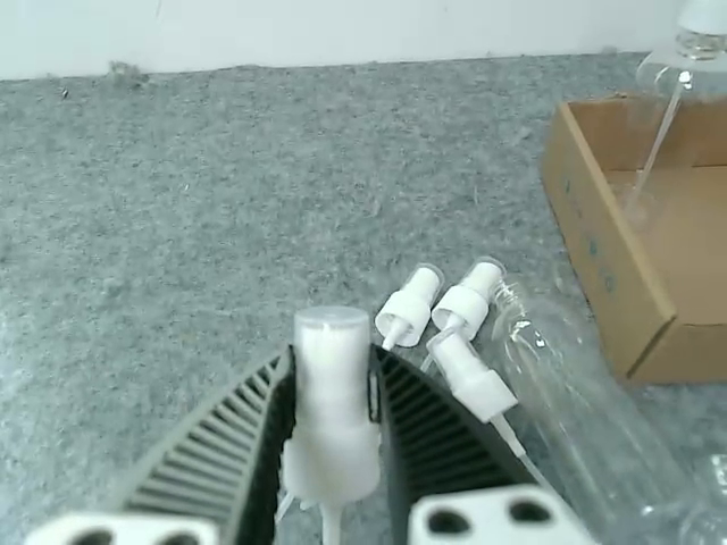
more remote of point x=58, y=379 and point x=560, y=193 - point x=560, y=193
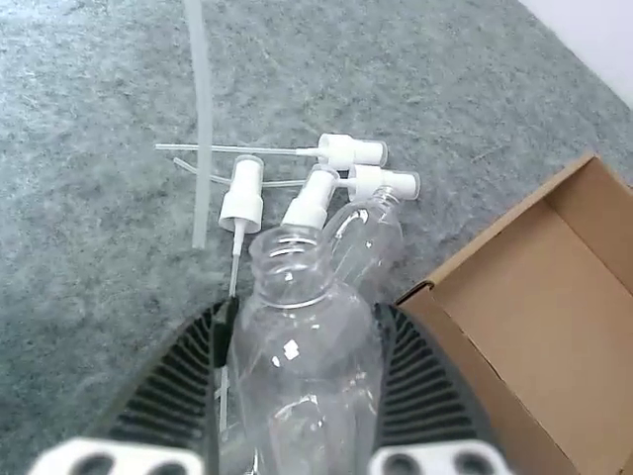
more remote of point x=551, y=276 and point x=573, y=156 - point x=573, y=156
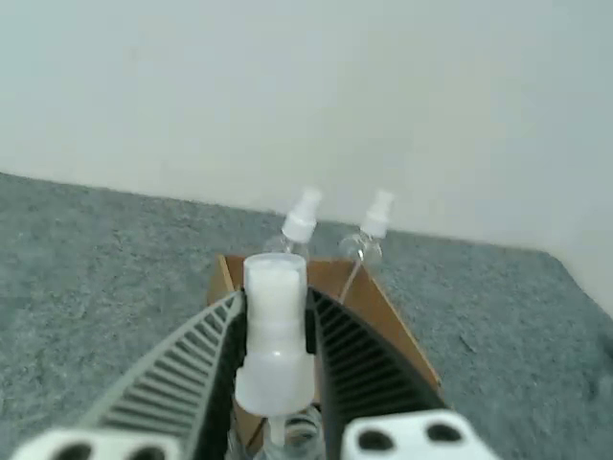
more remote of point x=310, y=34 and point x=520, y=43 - point x=520, y=43
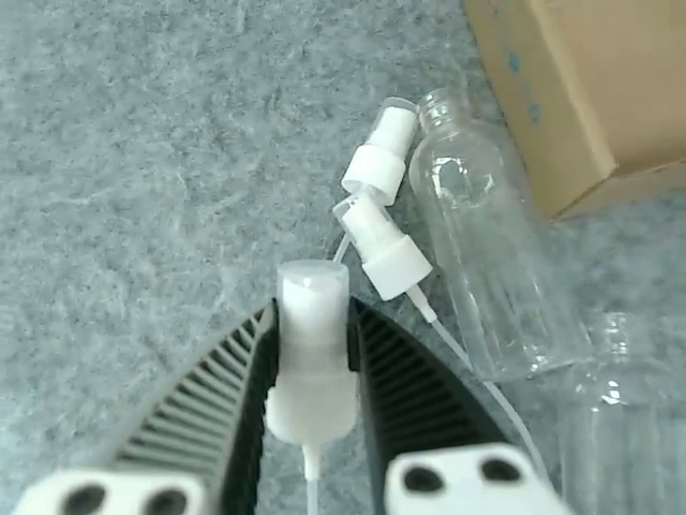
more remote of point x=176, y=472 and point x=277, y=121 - point x=277, y=121
